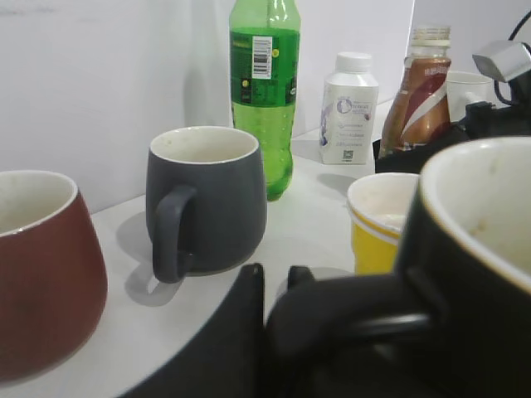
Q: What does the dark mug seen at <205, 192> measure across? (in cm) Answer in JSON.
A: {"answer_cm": 8.5}
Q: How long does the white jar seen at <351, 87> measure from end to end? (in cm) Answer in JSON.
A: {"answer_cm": 12.4}
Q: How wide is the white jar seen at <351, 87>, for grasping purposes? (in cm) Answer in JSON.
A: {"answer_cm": 5.8}
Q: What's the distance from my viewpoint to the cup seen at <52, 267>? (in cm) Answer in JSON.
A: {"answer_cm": 19.7}
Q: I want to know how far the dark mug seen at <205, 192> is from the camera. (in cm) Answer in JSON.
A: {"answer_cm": 26.2}
